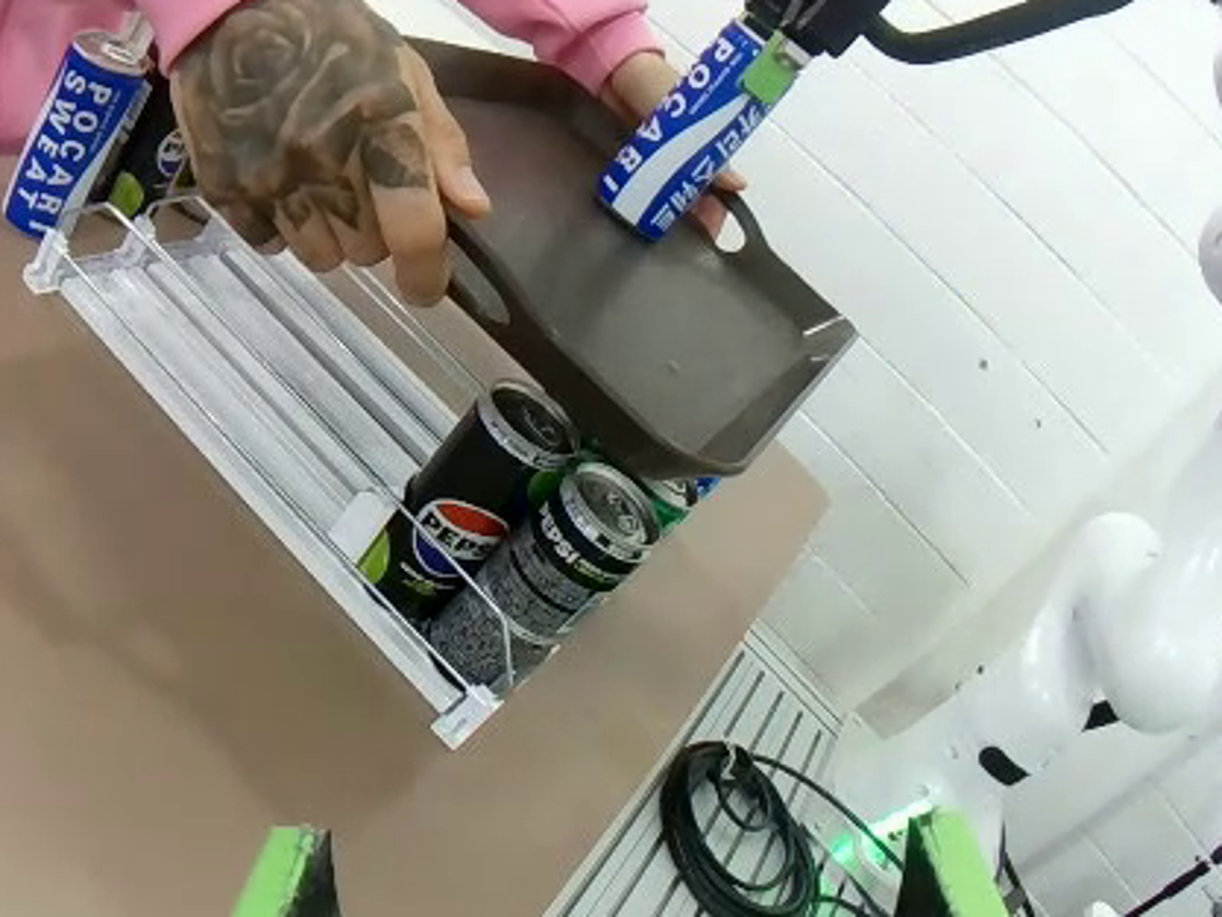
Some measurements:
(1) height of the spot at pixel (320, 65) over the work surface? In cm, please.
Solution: About 25.1 centimeters
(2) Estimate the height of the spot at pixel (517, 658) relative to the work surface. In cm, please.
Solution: About 5.5 centimeters
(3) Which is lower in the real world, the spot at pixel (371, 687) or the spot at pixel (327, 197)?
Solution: The spot at pixel (371, 687)
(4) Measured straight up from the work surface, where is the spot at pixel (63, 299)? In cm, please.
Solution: About 0.0 centimeters
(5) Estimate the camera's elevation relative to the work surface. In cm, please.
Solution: About 38.2 centimeters
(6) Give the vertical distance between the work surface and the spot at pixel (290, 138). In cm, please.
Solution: About 22.5 centimeters
